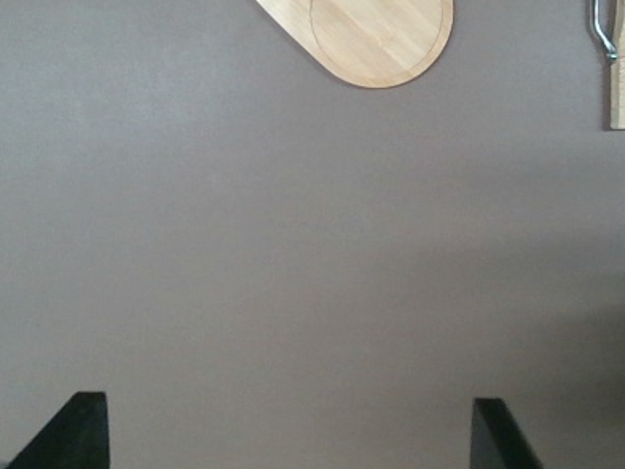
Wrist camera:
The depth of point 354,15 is 0.545 meters.
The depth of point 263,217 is 0.590 meters.
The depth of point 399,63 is 0.552 meters.
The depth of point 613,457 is 0.625 meters.
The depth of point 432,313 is 0.603 meters.
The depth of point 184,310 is 0.608 meters.
